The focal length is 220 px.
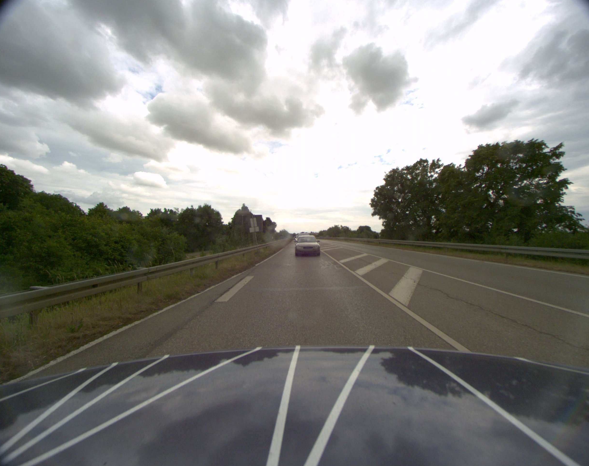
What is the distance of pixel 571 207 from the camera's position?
45.9ft

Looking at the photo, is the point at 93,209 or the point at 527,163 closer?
the point at 527,163

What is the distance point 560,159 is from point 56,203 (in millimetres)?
59274

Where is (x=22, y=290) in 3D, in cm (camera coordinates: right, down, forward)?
(-1244, 266, 1019)

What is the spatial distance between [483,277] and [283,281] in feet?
22.5

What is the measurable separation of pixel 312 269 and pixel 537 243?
39.6ft

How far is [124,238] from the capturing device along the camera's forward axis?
17.0 metres

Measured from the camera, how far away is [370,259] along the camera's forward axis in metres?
13.1

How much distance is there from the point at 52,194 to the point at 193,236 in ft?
73.2

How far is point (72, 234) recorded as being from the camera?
1379cm

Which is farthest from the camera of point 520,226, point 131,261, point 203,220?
point 203,220

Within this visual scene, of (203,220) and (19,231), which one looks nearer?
(19,231)

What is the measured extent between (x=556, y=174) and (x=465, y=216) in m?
5.86

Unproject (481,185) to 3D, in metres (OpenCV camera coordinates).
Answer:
(16.23, -4.08, 18.69)

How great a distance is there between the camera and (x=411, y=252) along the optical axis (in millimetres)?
16630

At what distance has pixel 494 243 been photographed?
14.9 meters

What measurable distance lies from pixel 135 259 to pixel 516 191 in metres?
28.3

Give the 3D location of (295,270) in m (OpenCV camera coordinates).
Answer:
(0.04, 1.73, 10.10)

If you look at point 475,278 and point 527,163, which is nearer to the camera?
point 475,278

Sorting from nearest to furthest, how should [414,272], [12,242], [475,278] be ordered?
[475,278]
[414,272]
[12,242]

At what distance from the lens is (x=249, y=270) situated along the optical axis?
33.7 feet

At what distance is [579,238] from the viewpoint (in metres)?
10.6

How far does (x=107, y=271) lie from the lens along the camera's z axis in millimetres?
14274
